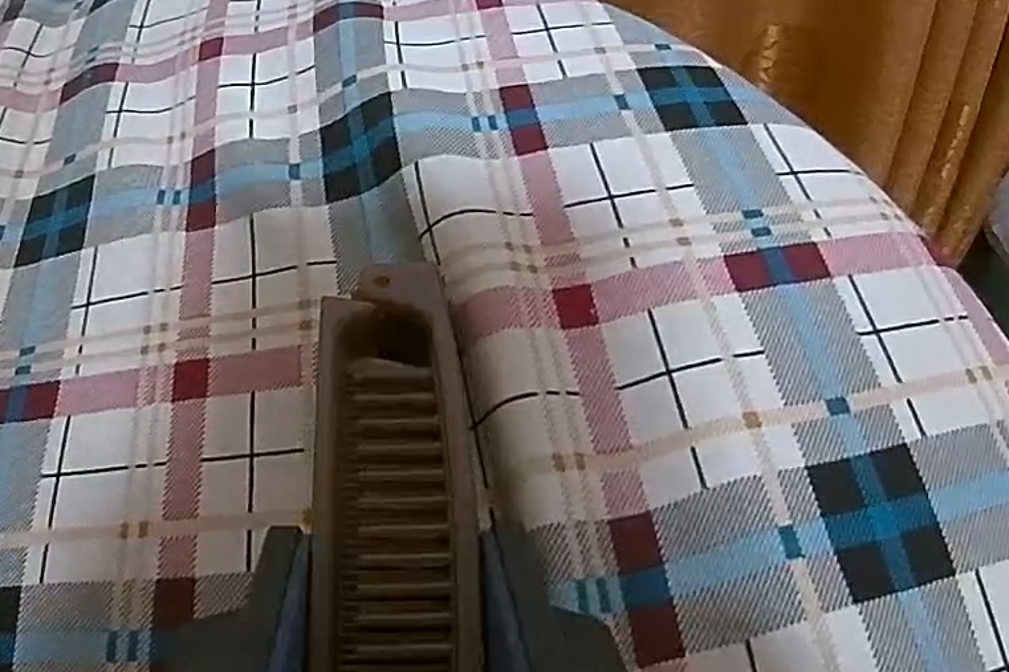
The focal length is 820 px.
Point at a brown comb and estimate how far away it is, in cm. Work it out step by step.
Location: (397, 566)
Endpoints: (311, 555), (477, 558)
Span in pixels = sqrt((477 - 311)^2 + (558 - 555)^2) = 166 px
Actual span: about 2.4 cm
Distance from the camera = focal length * actual span / span in pixels = 820 * 2.4 / 166 = 11.9 cm
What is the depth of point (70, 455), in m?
0.150
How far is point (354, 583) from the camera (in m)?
0.112
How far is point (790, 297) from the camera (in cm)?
13.9
